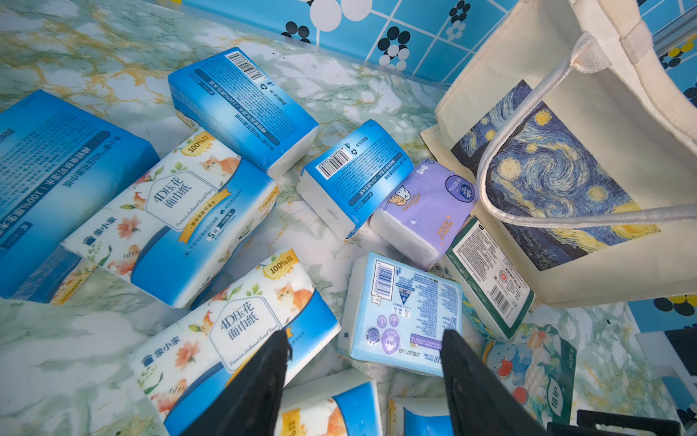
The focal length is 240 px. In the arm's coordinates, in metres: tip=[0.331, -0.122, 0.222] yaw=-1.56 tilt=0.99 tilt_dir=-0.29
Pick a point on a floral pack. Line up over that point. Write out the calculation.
Floral pack: pixel (233, 332)
Spot straight below the gripper: (281, 337)
Error right in the picture ≈ -0.048 m
Error up in the picture ≈ 0.005 m
Picture right, in the arm's axes = (cos(yaw), sin(yaw)) = (cos(-1.56), sin(-1.56)) = (0.011, -1.000)
Picture up, in the arm's axes = (-sin(yaw), cos(yaw)) = (1.000, 0.011)
Move = error right * picture right + error up * picture up = -0.048 * (0.011, -1.000) + 0.005 * (1.000, 0.011) = (0.004, 0.048) m
Goal = tip + move = (0.331, -0.122) + (0.004, 0.048) = (0.335, -0.074) m
Length of the move = sqrt(0.004^2 + 0.048^2) = 0.048 m
Lined up before the move (within 0.02 m)? 0.048 >= 0.02, so no
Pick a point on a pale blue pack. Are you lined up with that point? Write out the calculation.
Pale blue pack: pixel (408, 310)
Spot straight below the gripper: (281, 337)
Error right in the picture ≈ 0.125 m
Error up in the picture ≈ 0.025 m
Picture right, in the arm's axes = (cos(yaw), sin(yaw)) = (cos(-1.56), sin(-1.56)) = (0.011, -1.000)
Picture up, in the arm's axes = (-sin(yaw), cos(yaw)) = (1.000, 0.011)
Move = error right * picture right + error up * picture up = 0.125 * (0.011, -1.000) + 0.025 * (1.000, 0.011) = (0.026, -0.125) m
Goal = tip + move = (0.331, -0.122) + (0.026, -0.125) = (0.357, -0.247) m
Length of the move = sqrt(0.026^2 + (-0.125)^2) = 0.128 m
Lined up (within 0.02 m)? 0.128 >= 0.02, so no
